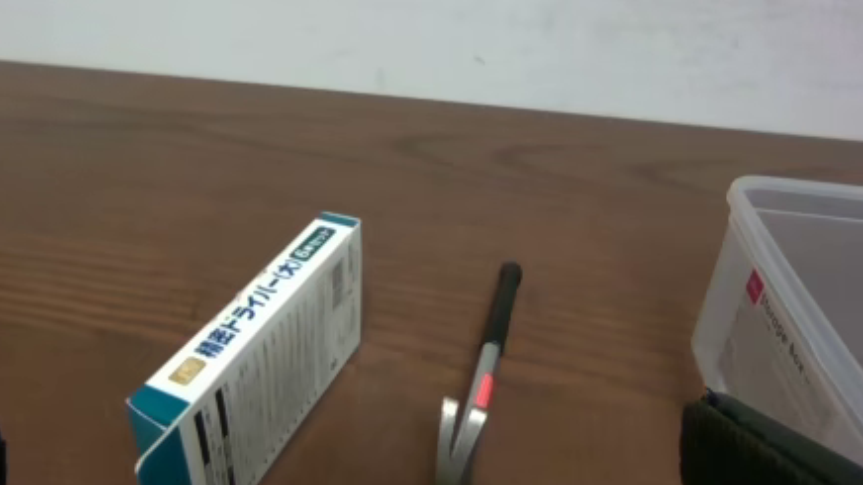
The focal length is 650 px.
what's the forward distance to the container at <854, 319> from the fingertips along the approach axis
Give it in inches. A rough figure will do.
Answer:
8 inches
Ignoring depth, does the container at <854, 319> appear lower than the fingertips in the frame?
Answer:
no
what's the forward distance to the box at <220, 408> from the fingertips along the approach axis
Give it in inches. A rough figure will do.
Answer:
4 inches
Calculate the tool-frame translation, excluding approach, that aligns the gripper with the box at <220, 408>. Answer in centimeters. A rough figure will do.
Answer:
5 centimeters left, 9 centimeters down
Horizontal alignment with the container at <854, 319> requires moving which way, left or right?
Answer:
right
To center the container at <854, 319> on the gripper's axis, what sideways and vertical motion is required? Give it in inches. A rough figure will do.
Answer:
10 inches right, 5 inches down
